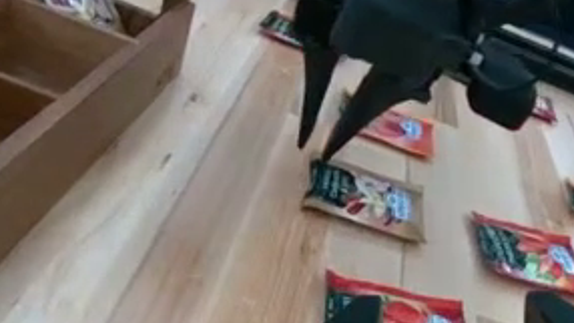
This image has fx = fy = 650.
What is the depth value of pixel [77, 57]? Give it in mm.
about 371 millimetres
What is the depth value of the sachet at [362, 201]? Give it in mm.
about 388 millimetres
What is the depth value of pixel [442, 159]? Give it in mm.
about 471 millimetres
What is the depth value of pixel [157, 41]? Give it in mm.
about 389 millimetres
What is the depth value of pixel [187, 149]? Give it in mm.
about 385 millimetres
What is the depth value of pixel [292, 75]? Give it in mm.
about 515 millimetres
